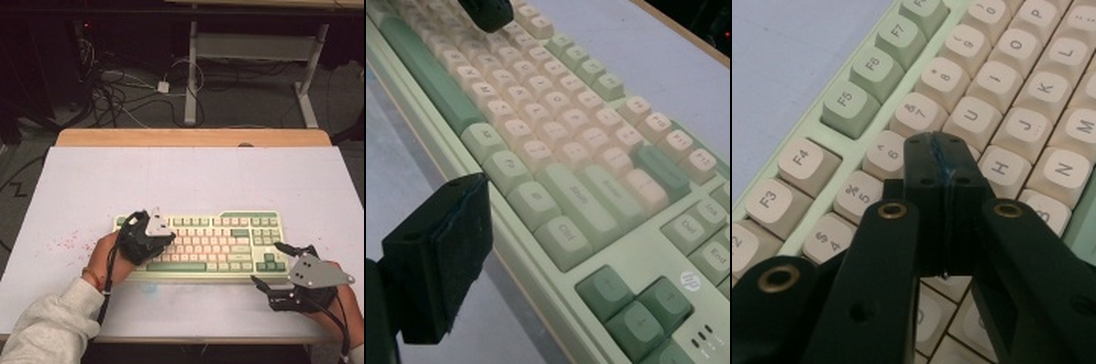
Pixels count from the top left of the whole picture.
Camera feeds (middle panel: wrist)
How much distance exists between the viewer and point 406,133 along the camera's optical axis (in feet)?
0.700

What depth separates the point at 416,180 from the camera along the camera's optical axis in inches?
7.50

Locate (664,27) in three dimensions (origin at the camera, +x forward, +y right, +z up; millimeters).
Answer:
(462, 162, 215)

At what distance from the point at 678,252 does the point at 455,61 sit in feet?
0.577

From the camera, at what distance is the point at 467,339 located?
0.463 feet

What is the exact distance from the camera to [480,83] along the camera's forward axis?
0.214m

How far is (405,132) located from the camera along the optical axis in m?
0.214

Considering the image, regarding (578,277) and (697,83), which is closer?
(578,277)

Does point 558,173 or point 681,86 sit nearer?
point 558,173

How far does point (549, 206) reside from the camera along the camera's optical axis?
159 millimetres

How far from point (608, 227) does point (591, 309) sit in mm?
38

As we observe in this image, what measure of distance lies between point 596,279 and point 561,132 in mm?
90

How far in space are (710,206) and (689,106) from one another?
0.177 metres

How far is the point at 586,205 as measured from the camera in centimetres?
16.4

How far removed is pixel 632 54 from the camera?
1.222ft

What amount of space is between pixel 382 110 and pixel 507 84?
7.8cm

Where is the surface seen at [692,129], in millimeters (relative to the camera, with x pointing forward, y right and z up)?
(294, 130, 47)

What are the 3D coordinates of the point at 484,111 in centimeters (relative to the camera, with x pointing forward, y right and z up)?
(20.2, -3.6, 4.0)

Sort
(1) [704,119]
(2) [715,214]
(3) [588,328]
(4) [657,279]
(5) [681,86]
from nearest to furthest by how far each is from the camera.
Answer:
(3) [588,328], (4) [657,279], (2) [715,214], (1) [704,119], (5) [681,86]

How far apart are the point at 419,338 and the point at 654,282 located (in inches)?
4.25

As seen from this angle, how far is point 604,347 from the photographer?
0.126 metres

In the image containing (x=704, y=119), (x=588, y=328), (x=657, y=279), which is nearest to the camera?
(x=588, y=328)
